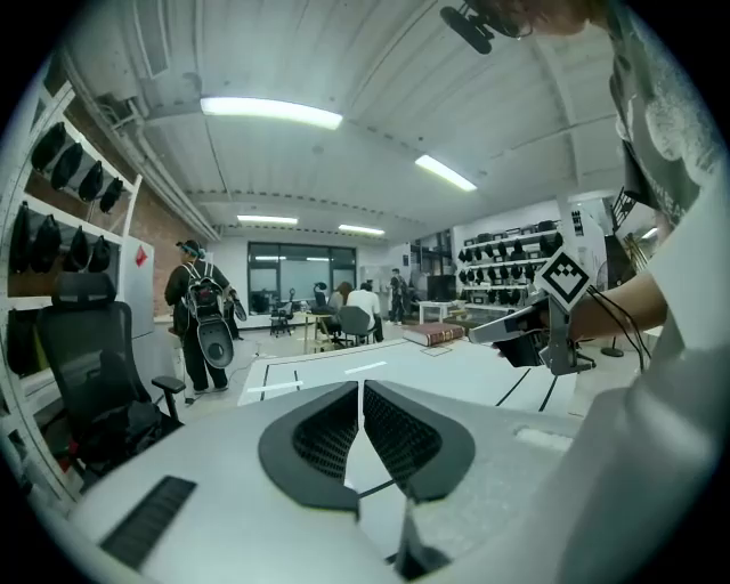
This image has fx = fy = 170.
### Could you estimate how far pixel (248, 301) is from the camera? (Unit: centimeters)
410.0 cm

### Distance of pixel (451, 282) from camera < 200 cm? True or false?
False

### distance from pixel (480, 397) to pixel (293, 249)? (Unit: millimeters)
5144 mm

